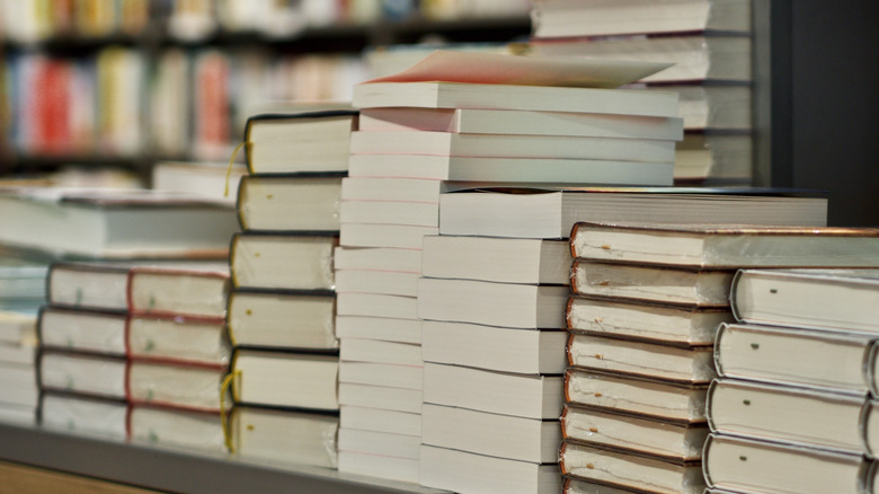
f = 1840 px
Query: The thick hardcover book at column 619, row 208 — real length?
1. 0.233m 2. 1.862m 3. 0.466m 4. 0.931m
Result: 1
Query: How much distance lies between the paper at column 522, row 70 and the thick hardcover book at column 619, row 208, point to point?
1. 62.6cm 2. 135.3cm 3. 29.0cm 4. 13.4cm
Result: 4
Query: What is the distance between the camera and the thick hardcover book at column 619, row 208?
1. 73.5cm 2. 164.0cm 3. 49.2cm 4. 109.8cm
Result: 4
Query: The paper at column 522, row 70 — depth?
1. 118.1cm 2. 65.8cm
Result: 1
